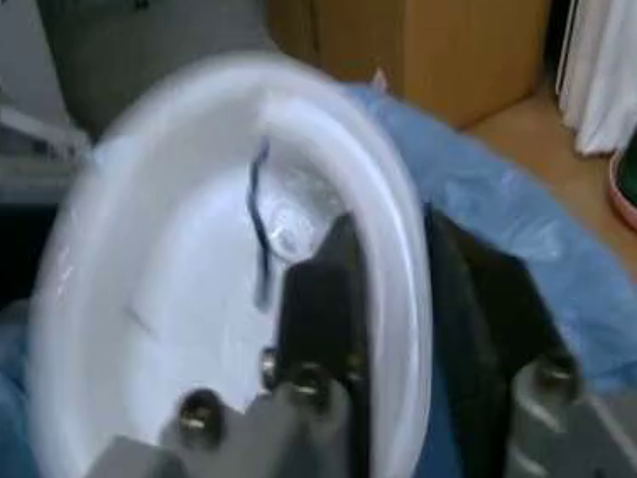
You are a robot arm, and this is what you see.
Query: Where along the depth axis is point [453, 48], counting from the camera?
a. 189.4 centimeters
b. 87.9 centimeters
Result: b. 87.9 centimeters
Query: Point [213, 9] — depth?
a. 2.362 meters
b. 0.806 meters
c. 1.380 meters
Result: c. 1.380 meters
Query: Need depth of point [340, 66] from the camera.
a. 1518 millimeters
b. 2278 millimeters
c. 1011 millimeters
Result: c. 1011 millimeters
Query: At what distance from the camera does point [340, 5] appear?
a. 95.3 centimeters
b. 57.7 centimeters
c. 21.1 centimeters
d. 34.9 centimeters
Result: a. 95.3 centimeters
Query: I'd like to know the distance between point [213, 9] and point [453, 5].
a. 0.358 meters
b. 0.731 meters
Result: b. 0.731 meters
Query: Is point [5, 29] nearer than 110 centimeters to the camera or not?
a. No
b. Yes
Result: b. Yes
